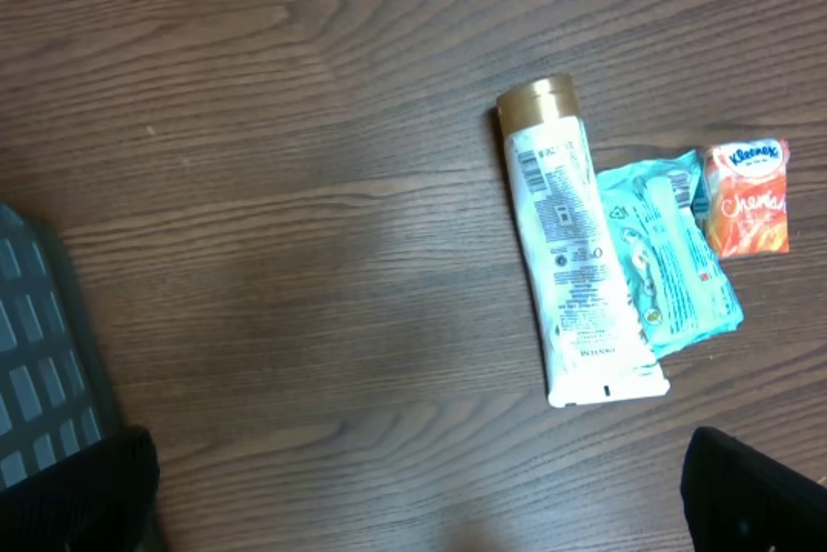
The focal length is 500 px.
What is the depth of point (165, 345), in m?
0.34
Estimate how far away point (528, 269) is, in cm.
34.4
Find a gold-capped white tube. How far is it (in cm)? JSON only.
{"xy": [571, 262], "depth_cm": 31.0}
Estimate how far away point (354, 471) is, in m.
0.35
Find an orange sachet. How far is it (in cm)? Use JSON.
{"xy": [749, 196], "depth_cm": 31.0}
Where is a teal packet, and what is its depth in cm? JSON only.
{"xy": [670, 262], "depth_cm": 31.8}
